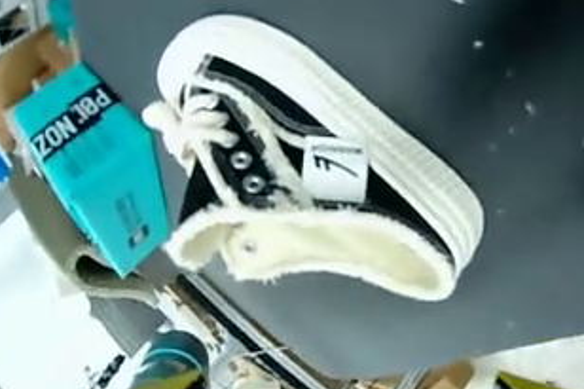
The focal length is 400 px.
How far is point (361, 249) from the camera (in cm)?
26.6
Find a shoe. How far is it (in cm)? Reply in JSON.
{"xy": [308, 183], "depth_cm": 20.6}
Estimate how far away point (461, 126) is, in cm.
20.3
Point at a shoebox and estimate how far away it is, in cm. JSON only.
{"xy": [80, 135], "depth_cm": 45.5}
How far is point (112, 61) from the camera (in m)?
0.433
